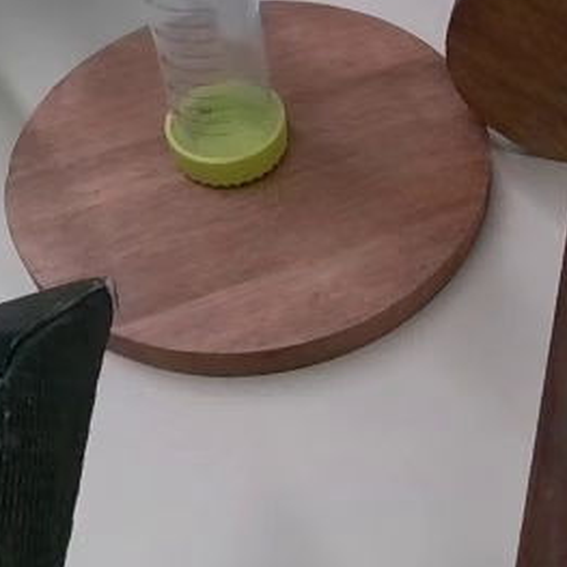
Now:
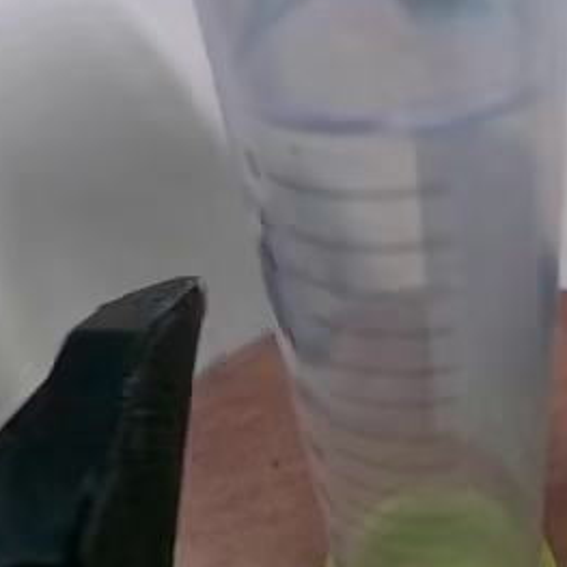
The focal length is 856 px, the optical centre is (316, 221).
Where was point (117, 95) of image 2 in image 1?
out of view
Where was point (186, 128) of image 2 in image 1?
out of view
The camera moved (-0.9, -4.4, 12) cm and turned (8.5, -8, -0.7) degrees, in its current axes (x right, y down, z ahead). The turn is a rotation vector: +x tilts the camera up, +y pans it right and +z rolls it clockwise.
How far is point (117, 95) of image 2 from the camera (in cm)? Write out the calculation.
In image 1: out of view, so can't triangulate
Estimated depth ≈ 29.2 cm
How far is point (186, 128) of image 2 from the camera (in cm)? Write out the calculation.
In image 1: out of view, so can't triangulate
Estimated depth ≈ 27.2 cm
